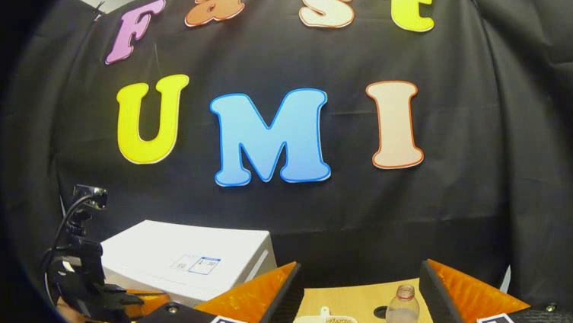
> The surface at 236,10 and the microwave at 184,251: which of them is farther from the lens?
The surface at 236,10 is the farther one.
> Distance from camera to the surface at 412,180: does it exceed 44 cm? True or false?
True.
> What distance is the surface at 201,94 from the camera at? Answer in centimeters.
Looks like 70.9 cm.
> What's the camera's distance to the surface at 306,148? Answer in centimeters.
68.0 cm, roughly.
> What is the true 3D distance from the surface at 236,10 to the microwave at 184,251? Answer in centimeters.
They're about 81.6 cm apart.
